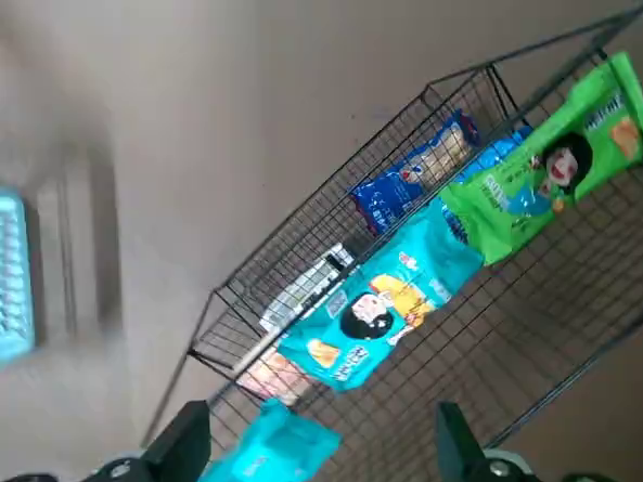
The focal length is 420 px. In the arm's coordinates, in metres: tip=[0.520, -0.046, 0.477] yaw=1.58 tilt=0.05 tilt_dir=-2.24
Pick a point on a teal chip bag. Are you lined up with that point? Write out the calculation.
Teal chip bag: at (380, 309)
Spot straight below the gripper: (339, 344)
Gap right in the picture ≈ 0.023 m
Gap up in the picture ≈ 0.021 m
Picture right, in the arm's axes = (cos(yaw), sin(yaw)) = (cos(1.58), sin(1.58)) = (-0.009, 1.000)
Picture up, in the arm's axes = (-sin(yaw), cos(yaw)) = (-1.000, -0.009)
Move = gap right * picture right + gap up * picture up = 0.023 * (-0.009, 1.000) + 0.021 * (-1.000, -0.009) = (-0.021, 0.023) m
New position = tip + move = (0.520, -0.046) + (-0.021, 0.023) = (0.499, -0.023) m
Distance to move = sqrt((-0.021)^2 + 0.023^2) = 0.031 m
Lined up (within 0.02 m)? 0.031 >= 0.02, so no
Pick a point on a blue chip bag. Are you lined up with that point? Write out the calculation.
Blue chip bag: at (418, 179)
Spot straight below the gripper: (339, 344)
Gap right in the picture ≈ 0.083 m
Gap up in the picture ≈ 0.127 m
Picture right, in the arm's axes = (cos(yaw), sin(yaw)) = (cos(1.58), sin(1.58)) = (-0.009, 1.000)
Picture up, in the arm's axes = (-sin(yaw), cos(yaw)) = (-1.000, -0.009)
Move = gap right * picture right + gap up * picture up = 0.083 * (-0.009, 1.000) + 0.127 * (-1.000, -0.009) = (-0.128, 0.082) m
New position = tip + move = (0.520, -0.046) + (-0.128, 0.082) = (0.392, 0.036) m
Distance to move = sqrt((-0.128)^2 + 0.082^2) = 0.152 m
Lined up (within 0.02 m)? 0.152 >= 0.02, so no
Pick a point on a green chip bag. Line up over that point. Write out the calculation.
Green chip bag: at (553, 161)
Spot straight below the gripper: (339, 344)
Gap right in the picture ≈ 0.114 m
Gap up in the picture ≈ 0.101 m
Picture right, in the arm's axes = (cos(yaw), sin(yaw)) = (cos(1.58), sin(1.58)) = (-0.009, 1.000)
Picture up, in the arm's axes = (-sin(yaw), cos(yaw)) = (-1.000, -0.009)
Move = gap right * picture right + gap up * picture up = 0.114 * (-0.009, 1.000) + 0.101 * (-1.000, -0.009) = (-0.102, 0.113) m
New position = tip + move = (0.520, -0.046) + (-0.102, 0.113) = (0.418, 0.067) m
Distance to move = sqrt((-0.102)^2 + 0.113^2) = 0.152 m
Lined up before moving (within 0.02 m)? 0.152 >= 0.02, so no
